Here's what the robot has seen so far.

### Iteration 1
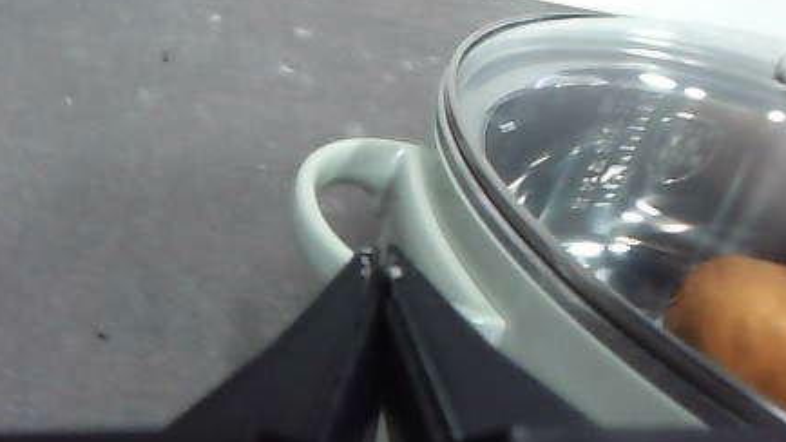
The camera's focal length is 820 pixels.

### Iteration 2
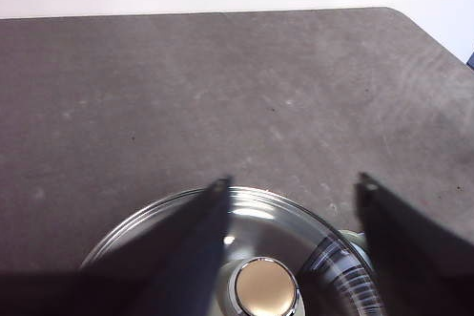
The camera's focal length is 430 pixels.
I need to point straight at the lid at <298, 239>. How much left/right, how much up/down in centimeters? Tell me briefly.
Needs 0.3 cm to the right and 18.5 cm down to point at the lid at <298, 239>.
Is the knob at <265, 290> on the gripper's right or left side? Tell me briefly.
Hmm, left.
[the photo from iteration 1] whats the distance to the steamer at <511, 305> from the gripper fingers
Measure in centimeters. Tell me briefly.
Approximately 4.5 cm.
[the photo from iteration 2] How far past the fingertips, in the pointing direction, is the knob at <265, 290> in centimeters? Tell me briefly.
9.5 cm in the pointing direction.
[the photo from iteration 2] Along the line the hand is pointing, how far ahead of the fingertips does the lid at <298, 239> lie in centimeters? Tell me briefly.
About 21.1 cm, forward only.
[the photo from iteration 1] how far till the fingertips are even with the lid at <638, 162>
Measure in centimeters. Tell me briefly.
17.9 cm.
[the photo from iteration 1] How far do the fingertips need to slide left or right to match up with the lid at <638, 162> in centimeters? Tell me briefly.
Probably 10.1 cm to the right.
